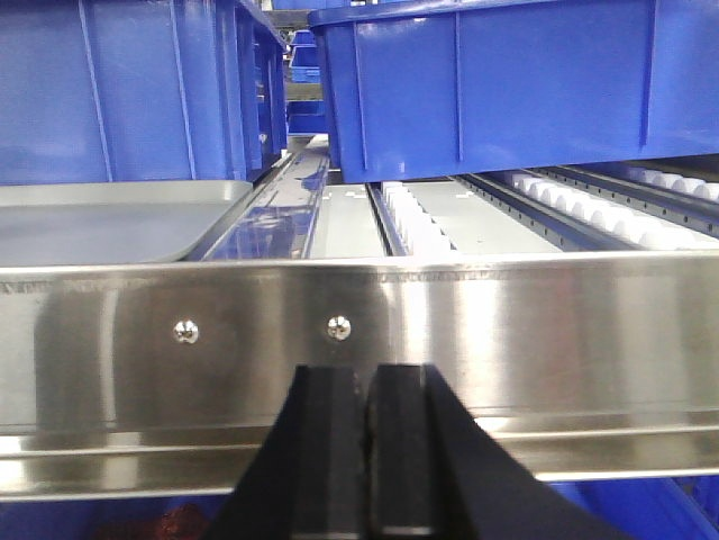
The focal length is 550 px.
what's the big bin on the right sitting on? a conveyor with white rollers
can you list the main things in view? blue bins, grey tray, metal rail with screws, white rollers, black gripper fingers
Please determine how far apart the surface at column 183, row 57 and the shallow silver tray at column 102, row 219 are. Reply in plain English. ~0.141 m
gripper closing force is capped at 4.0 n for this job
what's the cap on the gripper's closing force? the closing force is capped at 4.0 n.
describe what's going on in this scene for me the camera is looking across a shiny metal rail at a conveyor-like surface with rows of white rollers. large blue bins stand behind it, and a shallow grey tray sits on the left. dark gripper fingers poke in from the bottom of the view.
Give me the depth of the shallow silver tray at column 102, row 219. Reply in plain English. Estimated at 0.378 m.
